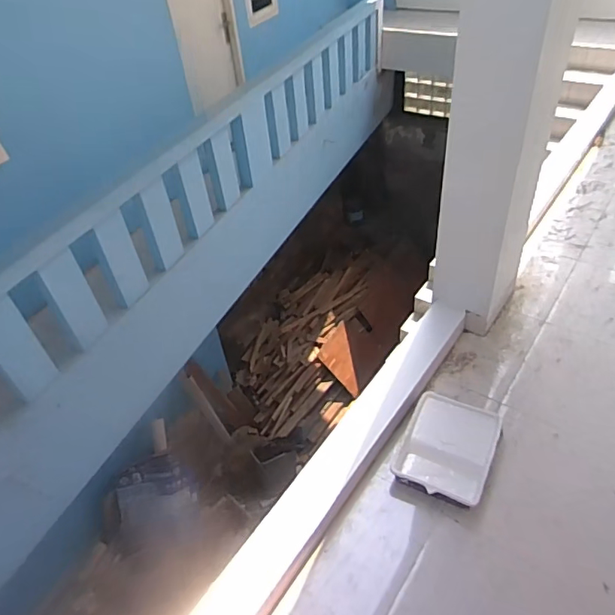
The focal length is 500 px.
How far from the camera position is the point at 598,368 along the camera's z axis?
5.740ft

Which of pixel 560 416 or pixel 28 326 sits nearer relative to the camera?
pixel 560 416

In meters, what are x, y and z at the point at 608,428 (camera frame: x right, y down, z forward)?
(0.982, 0.396, 1.624)

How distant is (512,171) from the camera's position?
5.055 feet

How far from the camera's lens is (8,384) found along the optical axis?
233.5cm

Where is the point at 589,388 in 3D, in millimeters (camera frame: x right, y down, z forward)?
(971, 279, 1716)

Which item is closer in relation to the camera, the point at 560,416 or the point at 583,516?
the point at 583,516

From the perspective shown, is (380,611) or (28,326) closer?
(380,611)

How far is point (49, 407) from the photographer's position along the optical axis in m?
2.589

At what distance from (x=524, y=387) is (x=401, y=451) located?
574 mm

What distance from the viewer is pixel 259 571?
4.506 feet

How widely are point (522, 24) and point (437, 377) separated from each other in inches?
45.68

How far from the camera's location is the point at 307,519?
4.910ft

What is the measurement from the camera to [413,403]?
172.7 cm

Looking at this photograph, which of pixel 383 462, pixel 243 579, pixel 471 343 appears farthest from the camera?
pixel 471 343

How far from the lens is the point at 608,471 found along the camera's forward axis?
1536 millimetres

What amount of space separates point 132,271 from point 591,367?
2291 mm

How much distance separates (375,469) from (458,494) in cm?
27.6

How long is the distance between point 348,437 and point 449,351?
0.559 m

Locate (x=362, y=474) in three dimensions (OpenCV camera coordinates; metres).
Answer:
(0.178, 0.538, 1.599)

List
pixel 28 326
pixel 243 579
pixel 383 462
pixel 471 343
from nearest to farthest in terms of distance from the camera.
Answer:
1. pixel 243 579
2. pixel 383 462
3. pixel 471 343
4. pixel 28 326

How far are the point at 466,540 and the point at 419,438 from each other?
0.328m

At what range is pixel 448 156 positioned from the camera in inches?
65.34
